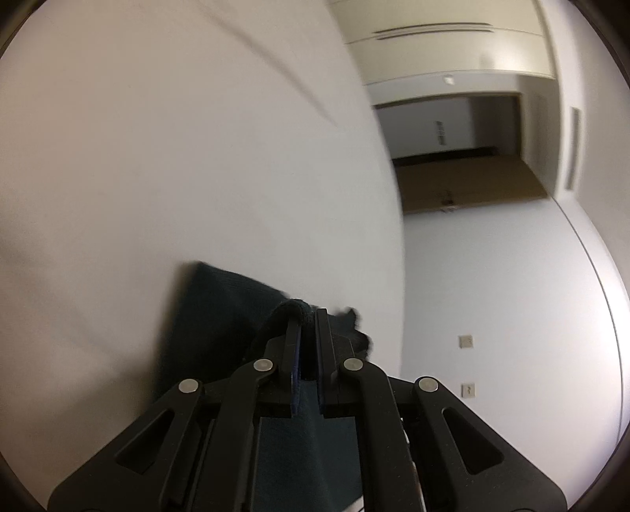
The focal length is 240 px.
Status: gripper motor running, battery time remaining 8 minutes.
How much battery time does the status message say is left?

8 minutes

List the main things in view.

A black gripper, a dark cloth, a pale sheet, a white wall, wall plates and cabinets.

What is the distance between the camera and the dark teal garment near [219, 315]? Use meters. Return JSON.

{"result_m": 0.13}

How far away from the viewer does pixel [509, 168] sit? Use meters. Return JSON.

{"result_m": 2.03}

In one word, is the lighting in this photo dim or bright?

Dim

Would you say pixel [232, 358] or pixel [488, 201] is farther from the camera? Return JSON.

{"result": "pixel [488, 201]"}

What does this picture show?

A black gripper is reaching down to a dark piece of cloth on a pale, sheet-like surface, with a white wall and cabinets off to the side.

